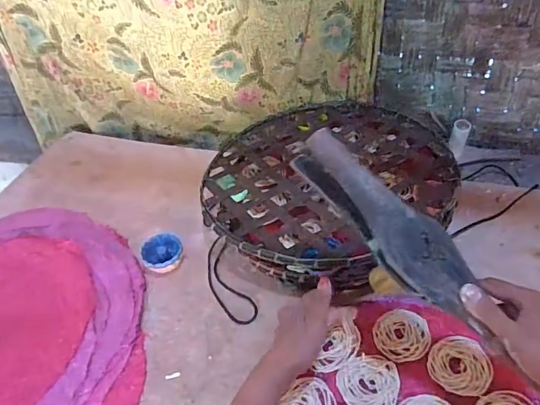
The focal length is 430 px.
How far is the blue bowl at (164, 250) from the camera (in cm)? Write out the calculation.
Edge pixels: (140, 251), (183, 251)
Real size ≈ 6.7 cm
Size in the image = 183 − 140 = 43 px
Distance from the camera = focal length × real size / size in the image = 430 × 6.7 / 43 = 67.0 cm
